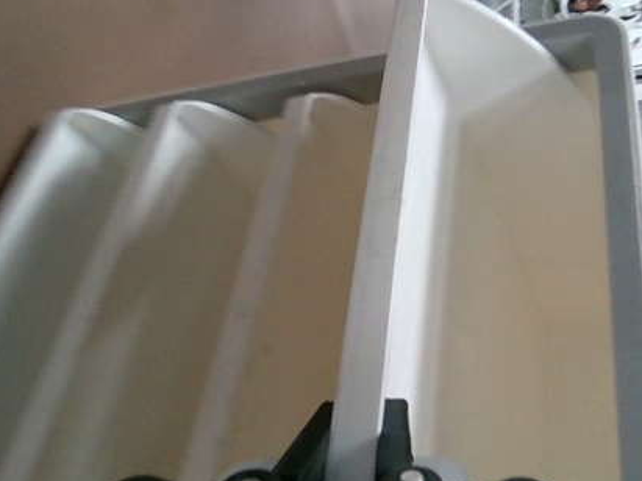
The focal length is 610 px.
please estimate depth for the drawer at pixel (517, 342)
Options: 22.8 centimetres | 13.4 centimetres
22.8 centimetres
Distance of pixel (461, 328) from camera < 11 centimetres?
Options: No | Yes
No
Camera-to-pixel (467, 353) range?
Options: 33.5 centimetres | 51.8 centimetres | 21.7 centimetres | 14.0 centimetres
21.7 centimetres
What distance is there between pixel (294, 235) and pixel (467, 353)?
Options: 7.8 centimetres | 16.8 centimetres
7.8 centimetres
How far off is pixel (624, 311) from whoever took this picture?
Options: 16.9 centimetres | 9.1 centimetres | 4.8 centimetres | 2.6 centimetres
16.9 centimetres
